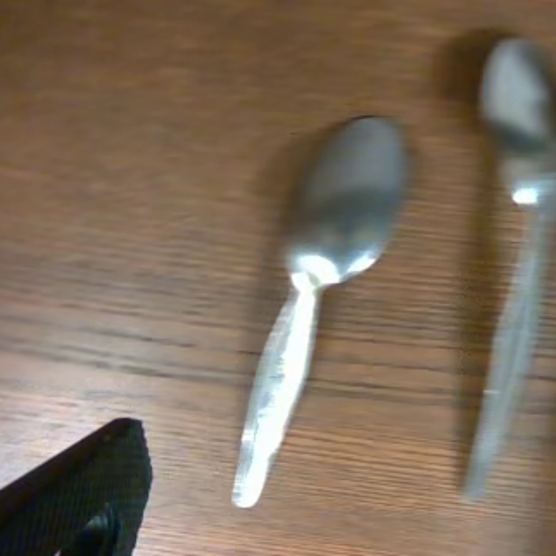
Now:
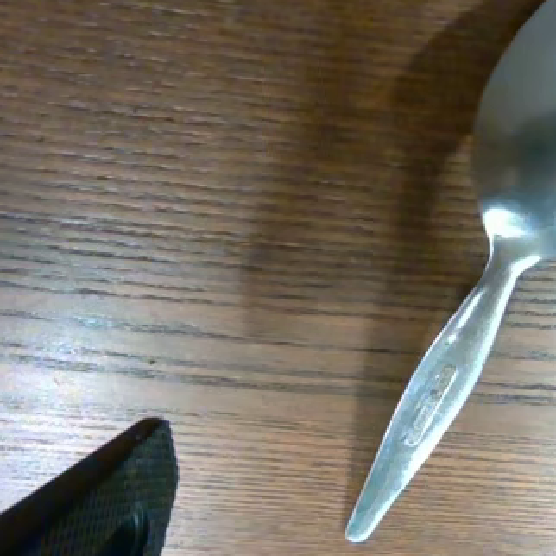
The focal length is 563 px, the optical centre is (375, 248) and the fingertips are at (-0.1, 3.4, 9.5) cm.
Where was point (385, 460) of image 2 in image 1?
[252, 437]
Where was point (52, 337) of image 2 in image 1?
[43, 337]
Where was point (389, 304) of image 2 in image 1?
[254, 320]
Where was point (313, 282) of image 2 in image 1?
[206, 303]
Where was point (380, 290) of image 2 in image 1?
[248, 310]
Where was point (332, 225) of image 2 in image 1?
[217, 266]
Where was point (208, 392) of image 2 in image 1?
[138, 380]
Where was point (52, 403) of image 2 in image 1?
[38, 385]
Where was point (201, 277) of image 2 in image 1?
[138, 298]
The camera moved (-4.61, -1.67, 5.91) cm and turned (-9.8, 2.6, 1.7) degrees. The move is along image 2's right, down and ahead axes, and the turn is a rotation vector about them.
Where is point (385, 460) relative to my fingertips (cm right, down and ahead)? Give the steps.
Same point in image 1: (252, 437)
Lens distortion: small
Without the rotation = (252, 437) rotated by (9.8, -2.6, -1.7) degrees = (235, 340)
Parallax in x = 235 − 385 = -150 px
Pixels from centre = 235 − 375 = -140 px
Depth = (focal length × move right − pixels from centre × move ahead) ÷ parallax = (563 × (-4.61) − (-140) × 5.91) ÷ (-150) = (-2595.43 − (-827.4)) ÷ (-150) = -1768.03 ÷ (-150) = 11.8 cm
Right of the camera = (x − centre x) × depth ÷ focal length = (385 − 375) × 11.8 ÷ 563 = 0.2 cm
Down from the camera = (y − centre y) × depth ÷ focal length = (460 − 248) × 11.8 ÷ 563 = 4.4 cm
From the fingertips = (right, down, depth) − fingertips = (0.2, 4.4, 11.8) − (-0.1, 3.4, 9.5) = (0.3, 1.0, 2.3) cm
If I closed now, would that point be between the fingertips? no
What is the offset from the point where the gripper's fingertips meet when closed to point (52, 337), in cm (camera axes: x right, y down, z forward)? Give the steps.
Same point in image 1: (43, 337)
Lens distortion: small
Without the rotation = (43, 337) rotated by (9.8, -2.6, -1.7) degrees = (14, 251)
Parallax in y = 251 − 337 = -86 px
Pixels from centre = 251 − 248 = 3 px
Depth = (focal length × move down − pixels from centre × move ahead) ÷ parallax = (563 × (-1.67) − 3 × 5.91) ÷ (-86) = (-940.21 − 17.73) ÷ (-86) = -957.94 ÷ (-86) = 11.1 cm
Right of the camera = (x − centre x) × depth ÷ focal length = (52 − 375) × 11.1 ÷ 563 = -6.4 cm
Down from the camera = (y − centre y) × depth ÷ focal length = (337 − 248) × 11.1 ÷ 563 = 1.8 cm
From the fingertips = (right, down, depth) − fingertips = (-6.4, 1.8, 11.1) − (-0.1, 3.4, 9.5) = (-6.3, -1.6, 1.6) cm
If I closed now, would that point be between the fingertips? no
